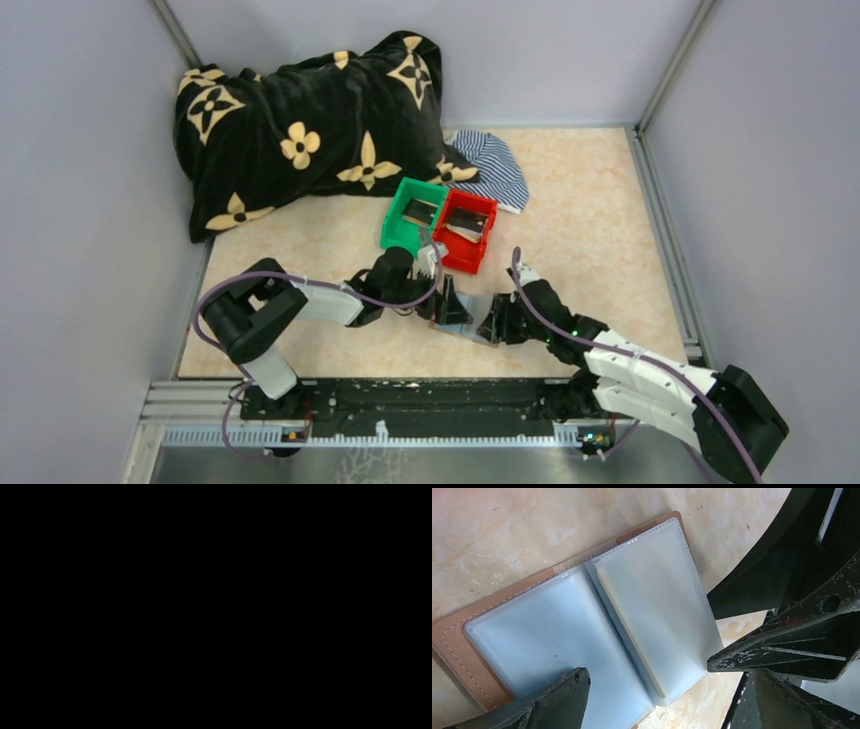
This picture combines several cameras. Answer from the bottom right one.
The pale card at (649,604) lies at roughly 17.0 centimetres from the camera.
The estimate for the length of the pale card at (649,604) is 9.5 centimetres.
